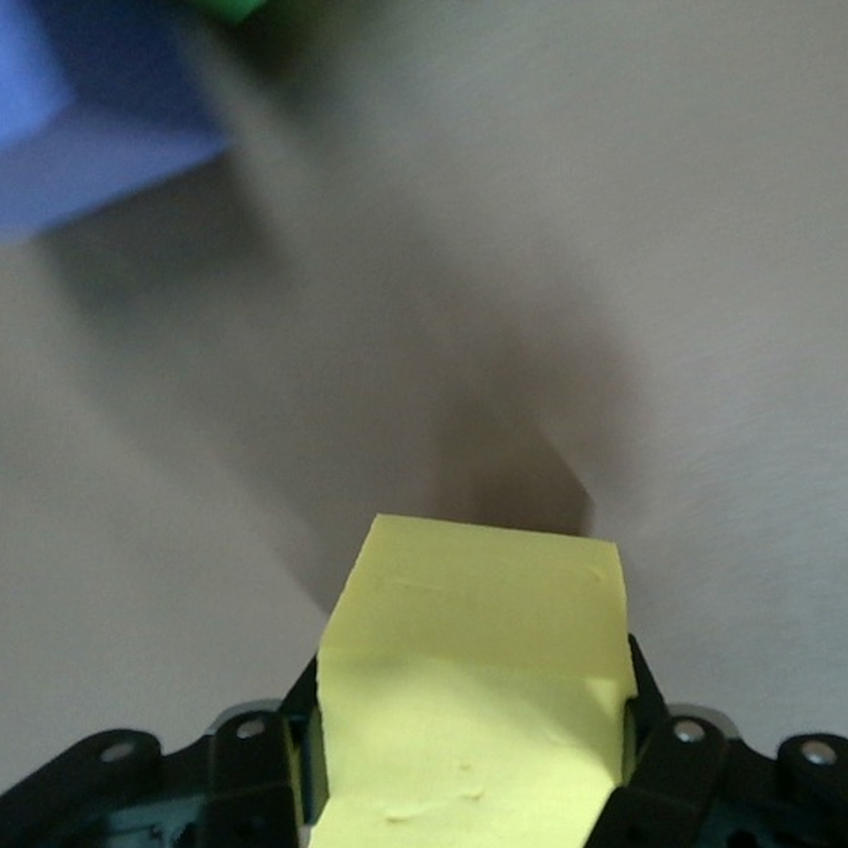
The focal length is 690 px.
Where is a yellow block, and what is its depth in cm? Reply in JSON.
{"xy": [477, 670], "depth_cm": 12.3}
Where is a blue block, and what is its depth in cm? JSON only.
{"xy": [82, 110], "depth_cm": 11.8}
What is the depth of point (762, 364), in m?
0.18
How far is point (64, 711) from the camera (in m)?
0.22
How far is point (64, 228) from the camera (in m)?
0.17
